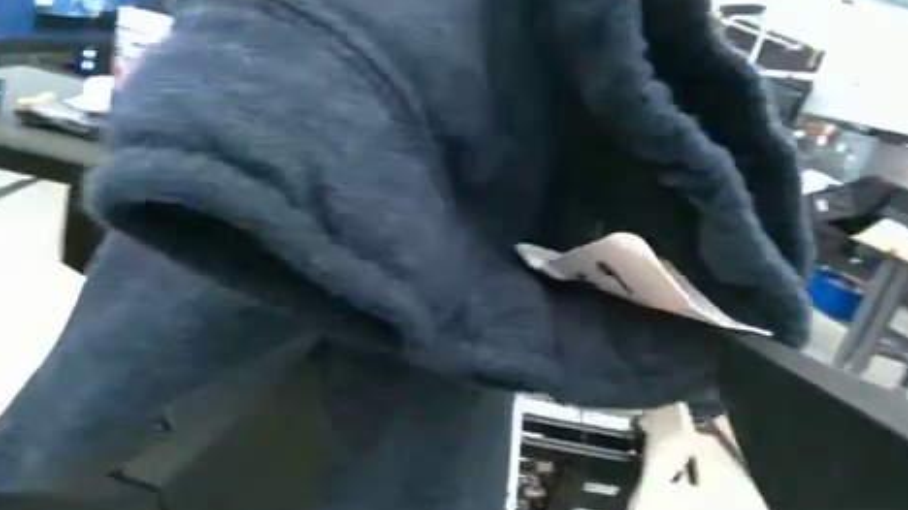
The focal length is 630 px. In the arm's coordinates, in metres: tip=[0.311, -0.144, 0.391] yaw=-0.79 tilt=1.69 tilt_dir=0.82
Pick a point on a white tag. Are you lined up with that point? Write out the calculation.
White tag: pixel (619, 268)
Going straight down, the gripper lands at: (518, 352)
Offset right in the picture ≈ 0.012 m
Offset up in the picture ≈ 0.001 m
Picture right, in the arm's axes = (cos(yaw), sin(yaw)) = (cos(-0.79), sin(-0.79)) = (0.704, -0.710)
Picture up, in the arm's axes = (-sin(yaw), cos(yaw)) = (0.710, 0.704)
Move = offset right × picture right + offset up × picture up = 0.012 × (0.704, -0.710) + 0.001 × (0.710, 0.704) = (0.009, -0.008) m
New position = tip + move = (0.311, -0.144) + (0.009, -0.008) = (0.320, -0.152) m
Distance to move = √(0.009² + (-0.008)²) = 0.012 m
Lined up (within 0.02 m)? 0.012 < 0.02, so yes
